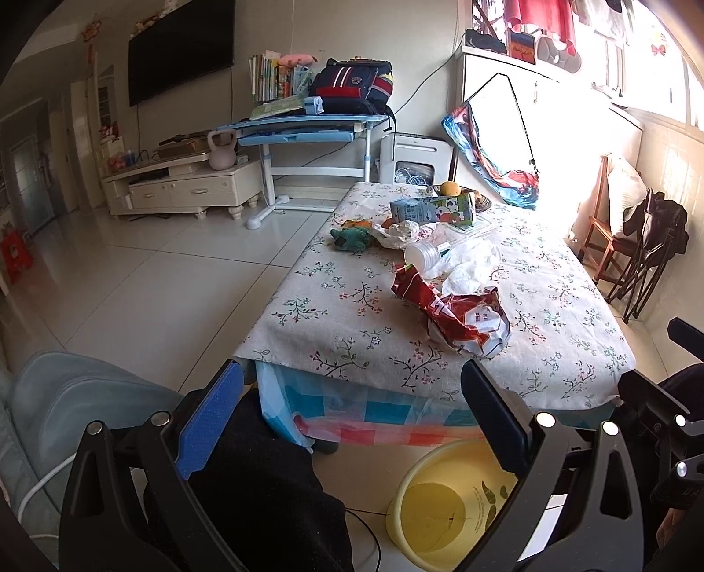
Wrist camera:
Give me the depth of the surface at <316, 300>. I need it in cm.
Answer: approximately 30.2 centimeters
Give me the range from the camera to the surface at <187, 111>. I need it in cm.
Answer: approximately 141.9 centimeters
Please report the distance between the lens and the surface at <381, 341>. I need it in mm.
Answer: approximately 256 millimeters
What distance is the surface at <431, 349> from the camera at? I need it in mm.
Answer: approximately 248 millimeters
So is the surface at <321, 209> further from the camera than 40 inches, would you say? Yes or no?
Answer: yes
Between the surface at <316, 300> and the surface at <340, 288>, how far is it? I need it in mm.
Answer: approximately 37 millimeters
